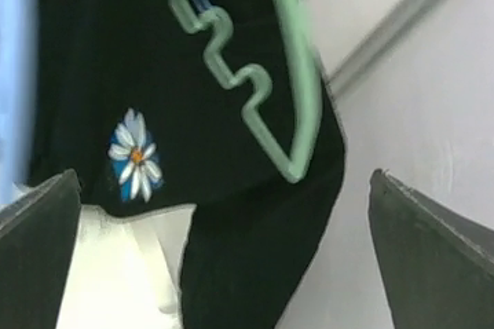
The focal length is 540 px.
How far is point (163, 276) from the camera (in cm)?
63.4
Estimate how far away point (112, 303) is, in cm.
60.0
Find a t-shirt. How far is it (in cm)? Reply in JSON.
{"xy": [132, 114], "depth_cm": 50.0}
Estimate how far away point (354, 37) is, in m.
0.67
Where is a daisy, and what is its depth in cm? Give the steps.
Pixel: (132, 156)
Opposite edges: (123, 120), (147, 200)
Span in the image = sqrt((147 - 123)**2 + (200 - 120)**2) = 84 px
Actual span ~ 7.9 cm
Depth = focal length * actual span / span in the image = 540 * 7.9 / 84 = 50.8 cm
